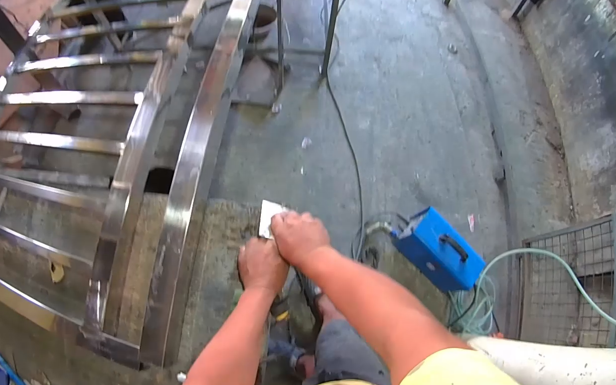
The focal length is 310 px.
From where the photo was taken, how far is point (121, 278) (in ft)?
1.70

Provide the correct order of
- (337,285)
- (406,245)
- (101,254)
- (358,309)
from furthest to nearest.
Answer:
(406,245)
(101,254)
(337,285)
(358,309)

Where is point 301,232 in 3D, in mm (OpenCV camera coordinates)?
(-11, 67, 526)

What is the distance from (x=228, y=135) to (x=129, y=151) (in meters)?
0.88

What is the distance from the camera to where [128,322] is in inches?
20.38

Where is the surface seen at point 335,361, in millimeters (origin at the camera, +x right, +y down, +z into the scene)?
(71, 366, 603)

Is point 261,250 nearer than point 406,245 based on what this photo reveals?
Yes

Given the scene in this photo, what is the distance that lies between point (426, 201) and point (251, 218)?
1.07m

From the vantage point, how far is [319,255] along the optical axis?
0.49 metres

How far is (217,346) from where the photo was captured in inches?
14.69

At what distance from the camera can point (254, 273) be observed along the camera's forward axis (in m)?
0.52

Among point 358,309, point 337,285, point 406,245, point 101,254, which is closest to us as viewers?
point 358,309

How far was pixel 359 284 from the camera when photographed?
0.39m

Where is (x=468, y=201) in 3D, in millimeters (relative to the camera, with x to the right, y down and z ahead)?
(844, 54, 1468)

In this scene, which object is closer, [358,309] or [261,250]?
[358,309]

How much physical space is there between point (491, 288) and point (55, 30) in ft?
10.17

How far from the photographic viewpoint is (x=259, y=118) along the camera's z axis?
1463mm

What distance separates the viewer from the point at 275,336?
1166 millimetres

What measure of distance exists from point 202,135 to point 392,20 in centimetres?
171.3

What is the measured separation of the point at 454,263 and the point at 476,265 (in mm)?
111

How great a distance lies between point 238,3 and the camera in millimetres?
673

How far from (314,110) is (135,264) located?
1.17 metres
